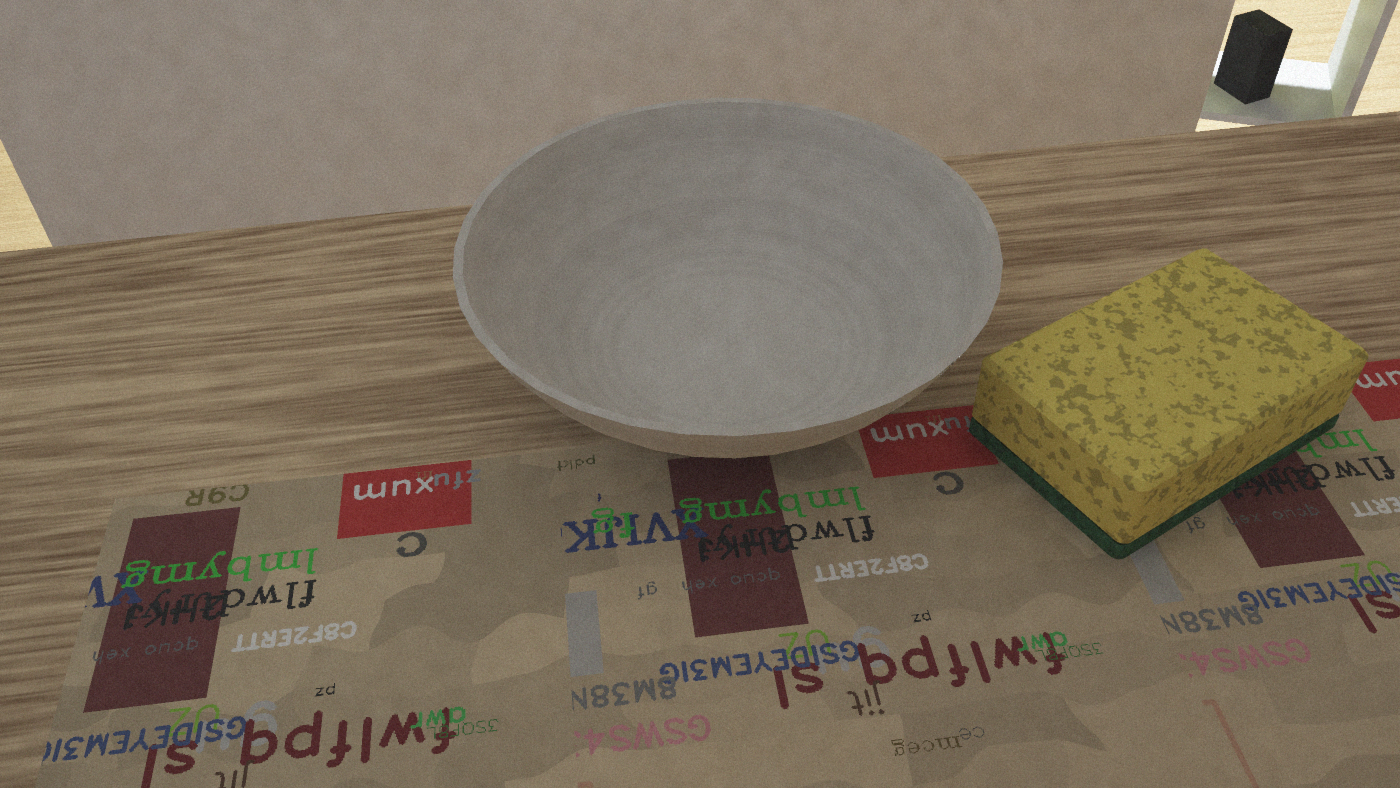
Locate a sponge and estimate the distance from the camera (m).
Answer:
(1162, 398), 0.347 m

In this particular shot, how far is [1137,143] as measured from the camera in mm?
499

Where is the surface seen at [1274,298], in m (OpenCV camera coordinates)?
(0.178, -0.030, 0.378)

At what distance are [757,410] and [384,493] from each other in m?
0.118

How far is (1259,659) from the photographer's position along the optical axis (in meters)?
0.322

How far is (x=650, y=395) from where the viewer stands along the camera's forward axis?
0.392m

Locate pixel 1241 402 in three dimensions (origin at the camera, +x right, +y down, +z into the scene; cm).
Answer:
(15.3, 0.2, 34.6)

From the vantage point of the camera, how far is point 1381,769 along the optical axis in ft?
0.981

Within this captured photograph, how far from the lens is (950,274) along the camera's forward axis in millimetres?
392

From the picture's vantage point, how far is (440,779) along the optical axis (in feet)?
0.989

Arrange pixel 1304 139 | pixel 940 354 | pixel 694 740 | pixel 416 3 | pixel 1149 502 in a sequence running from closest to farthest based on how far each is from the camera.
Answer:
pixel 694 740
pixel 1149 502
pixel 940 354
pixel 1304 139
pixel 416 3

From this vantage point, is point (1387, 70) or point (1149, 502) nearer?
point (1149, 502)

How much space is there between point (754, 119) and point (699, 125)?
0.020 m

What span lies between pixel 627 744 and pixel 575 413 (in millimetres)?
88

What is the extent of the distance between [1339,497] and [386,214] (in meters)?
0.345

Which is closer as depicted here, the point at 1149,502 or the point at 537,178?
the point at 1149,502

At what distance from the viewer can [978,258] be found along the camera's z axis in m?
0.379

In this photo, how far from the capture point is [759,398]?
39.0 cm
